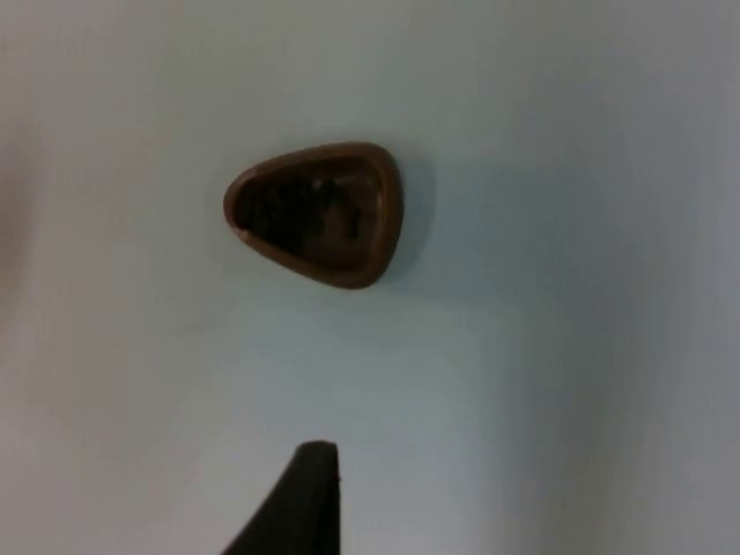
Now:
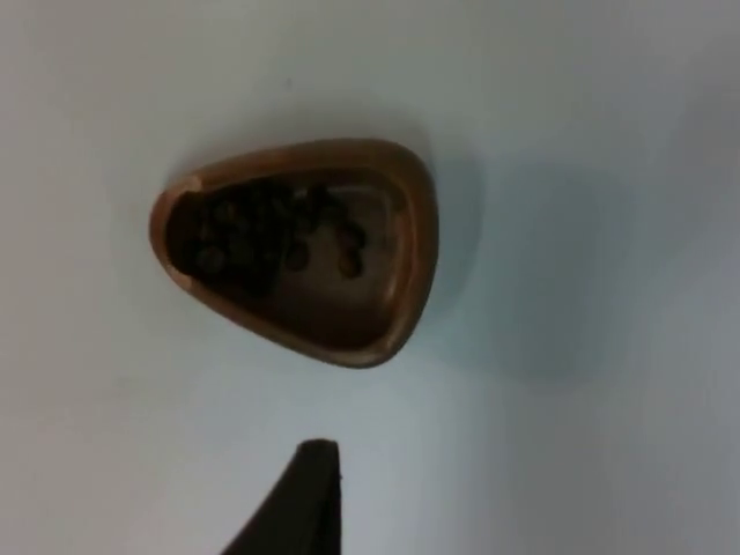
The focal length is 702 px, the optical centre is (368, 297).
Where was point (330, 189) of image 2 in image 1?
[336, 180]
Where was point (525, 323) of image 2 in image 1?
[467, 267]
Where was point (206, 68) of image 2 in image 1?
[263, 116]
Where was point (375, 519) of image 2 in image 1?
[367, 410]
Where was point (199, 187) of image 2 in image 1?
[255, 174]
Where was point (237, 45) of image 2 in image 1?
[283, 102]
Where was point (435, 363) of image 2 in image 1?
[407, 296]
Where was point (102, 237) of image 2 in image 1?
[193, 220]
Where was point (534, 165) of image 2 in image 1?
[468, 165]
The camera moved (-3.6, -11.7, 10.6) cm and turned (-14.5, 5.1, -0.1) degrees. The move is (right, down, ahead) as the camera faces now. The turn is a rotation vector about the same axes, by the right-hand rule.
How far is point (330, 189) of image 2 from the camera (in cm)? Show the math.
Match in image 1: (336, 180)
Lens distortion: small
Without the rotation = (336, 180) rotated by (14.5, -5.1, 0.1) degrees = (268, -17)
Disparity in y = -17 - 189 = -206 px
Pixels from centre = -17 - 297 = -314 px
Depth = (focal length × move down - pixels from centre × move ahead) / disparity = (702 × (-11.7) - (-314) × 10.6) / (-206) = (-8213.4 - (-3328.4)) / (-206) = -4885 / (-206) = 23.7 cm
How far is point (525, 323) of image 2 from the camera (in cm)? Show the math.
Match in image 1: (467, 267)
Lens distortion: small
Without the rotation = (467, 267) rotated by (14.5, -5.1, 0.1) degrees = (407, 84)
Disparity in y = 84 - 323 = -239 px
Pixels from centre = 84 - 297 = -213 px
Depth = (focal length × move down - pixels from centre × move ahead) / disparity = (702 × (-11.7) - (-213) × 10.6) / (-239) = (-8213.4 - (-2257.8)) / (-239) = -5955.6 / (-239) = 24.9 cm
